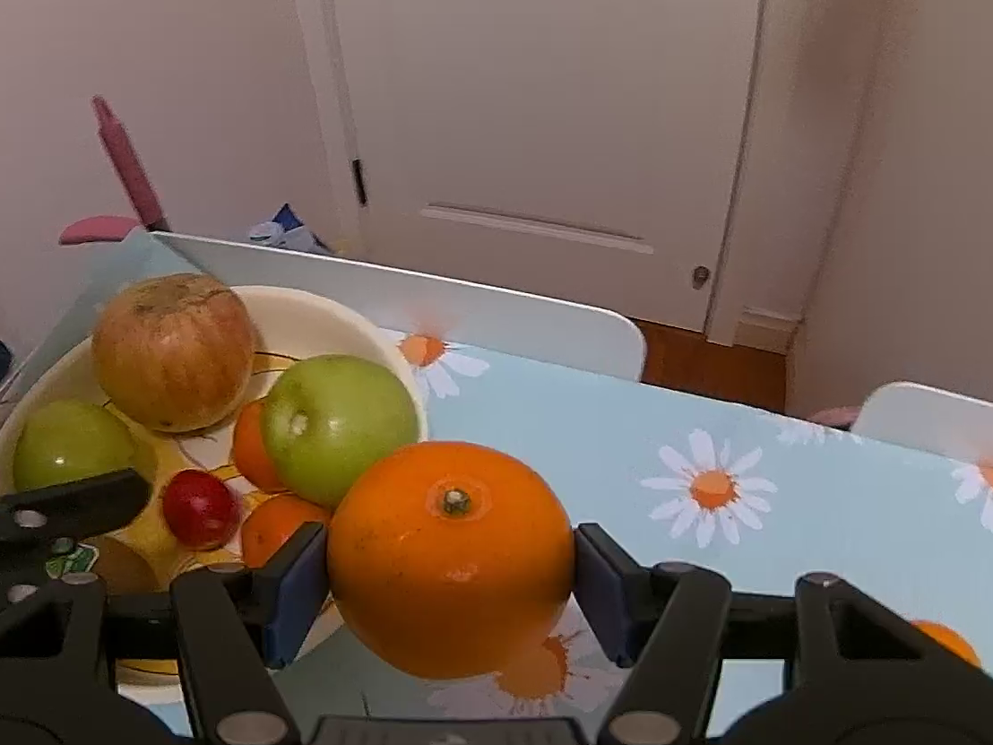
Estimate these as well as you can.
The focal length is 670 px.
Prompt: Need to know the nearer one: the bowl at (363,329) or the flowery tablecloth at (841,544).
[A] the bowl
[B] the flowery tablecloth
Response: [B] the flowery tablecloth

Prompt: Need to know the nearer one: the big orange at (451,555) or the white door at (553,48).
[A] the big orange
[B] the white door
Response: [A] the big orange

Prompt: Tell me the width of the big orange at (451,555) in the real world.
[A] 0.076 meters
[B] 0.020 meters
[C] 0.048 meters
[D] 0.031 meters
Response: [C] 0.048 meters

